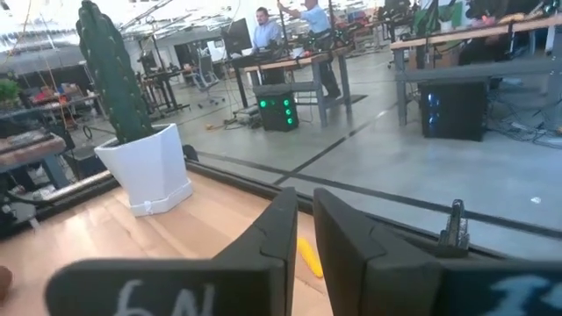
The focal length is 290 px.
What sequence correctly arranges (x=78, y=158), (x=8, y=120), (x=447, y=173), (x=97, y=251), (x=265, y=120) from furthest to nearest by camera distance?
(x=265, y=120) > (x=8, y=120) > (x=78, y=158) > (x=447, y=173) > (x=97, y=251)

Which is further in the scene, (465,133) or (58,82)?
(58,82)

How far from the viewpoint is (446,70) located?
249.3cm

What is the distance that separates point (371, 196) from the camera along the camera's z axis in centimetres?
199.2

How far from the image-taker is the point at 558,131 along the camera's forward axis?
2.273m

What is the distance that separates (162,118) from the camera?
176.60 inches

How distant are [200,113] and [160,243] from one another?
4480mm

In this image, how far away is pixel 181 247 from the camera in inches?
16.46

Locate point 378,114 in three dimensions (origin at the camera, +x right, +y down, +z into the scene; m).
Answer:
(1.211, -0.528, 3.481)

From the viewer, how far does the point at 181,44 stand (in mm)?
4162

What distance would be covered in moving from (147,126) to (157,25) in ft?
13.921

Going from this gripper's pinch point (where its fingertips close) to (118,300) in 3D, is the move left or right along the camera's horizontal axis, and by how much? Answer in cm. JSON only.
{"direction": "left", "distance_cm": 3.1}

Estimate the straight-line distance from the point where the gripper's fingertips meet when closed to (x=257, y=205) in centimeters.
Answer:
38.2

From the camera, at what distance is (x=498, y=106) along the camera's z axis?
2.803 metres

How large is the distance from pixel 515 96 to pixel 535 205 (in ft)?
6.330

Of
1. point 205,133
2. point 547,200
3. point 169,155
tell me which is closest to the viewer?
point 169,155

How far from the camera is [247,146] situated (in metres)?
3.507

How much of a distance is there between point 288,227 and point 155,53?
187.38 inches

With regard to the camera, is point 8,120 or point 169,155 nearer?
point 169,155

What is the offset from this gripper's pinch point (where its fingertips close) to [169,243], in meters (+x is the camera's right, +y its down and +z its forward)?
(-0.180, 0.114, 0.325)

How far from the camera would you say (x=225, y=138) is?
4021mm

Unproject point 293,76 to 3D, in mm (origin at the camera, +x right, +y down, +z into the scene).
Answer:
(168, -1009, 3550)

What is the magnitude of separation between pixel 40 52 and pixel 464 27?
4.691 m

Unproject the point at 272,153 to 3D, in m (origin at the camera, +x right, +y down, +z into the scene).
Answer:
(-0.084, -0.048, 3.116)

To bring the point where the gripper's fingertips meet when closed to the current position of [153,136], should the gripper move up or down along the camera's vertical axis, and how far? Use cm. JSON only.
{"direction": "up", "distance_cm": 5.6}

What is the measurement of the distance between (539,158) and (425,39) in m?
1.180

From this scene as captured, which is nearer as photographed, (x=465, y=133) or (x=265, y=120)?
(x=465, y=133)
